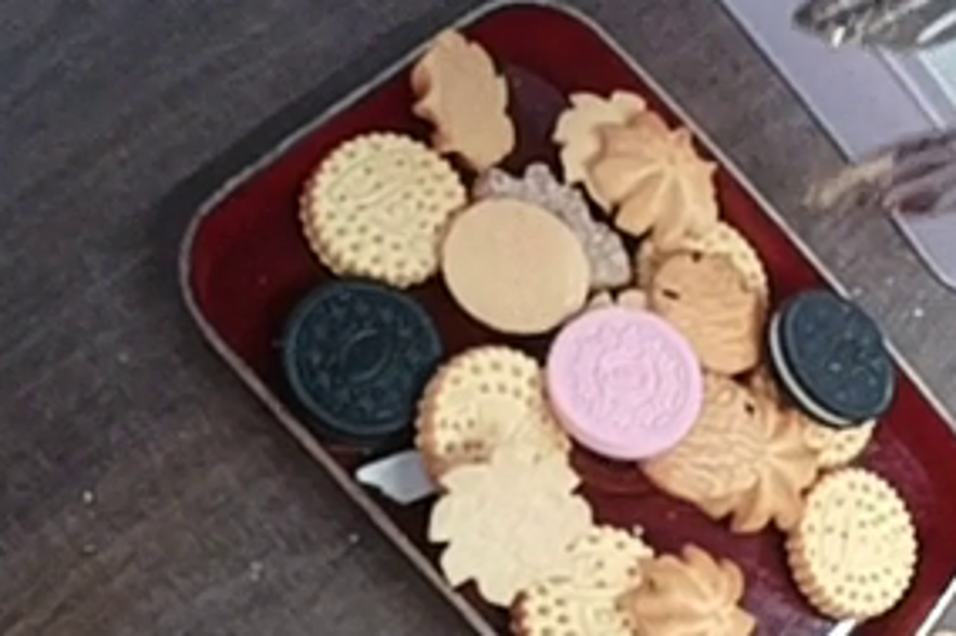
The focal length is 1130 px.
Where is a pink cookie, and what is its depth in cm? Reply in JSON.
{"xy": [624, 381], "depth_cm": 31.4}
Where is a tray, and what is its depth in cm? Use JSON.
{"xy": [244, 257], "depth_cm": 31.5}
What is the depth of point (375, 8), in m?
0.35
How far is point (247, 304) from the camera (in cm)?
31.4
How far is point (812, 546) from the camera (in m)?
0.34
